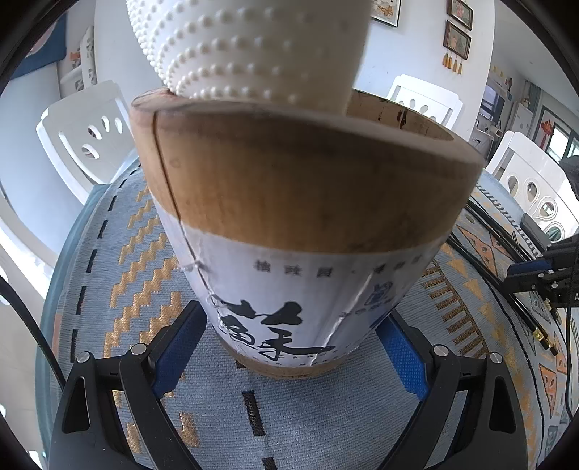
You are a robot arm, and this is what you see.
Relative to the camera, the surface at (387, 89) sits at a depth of 83.1 cm.
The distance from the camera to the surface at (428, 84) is 53.9 cm.
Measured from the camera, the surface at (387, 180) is 3.3 cm away.
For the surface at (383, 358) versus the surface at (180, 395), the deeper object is the surface at (383, 358).
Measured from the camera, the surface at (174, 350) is 8.1 cm away.
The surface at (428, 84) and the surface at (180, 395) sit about 99.9 cm from each other.
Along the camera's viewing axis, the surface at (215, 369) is 15.0 cm out.
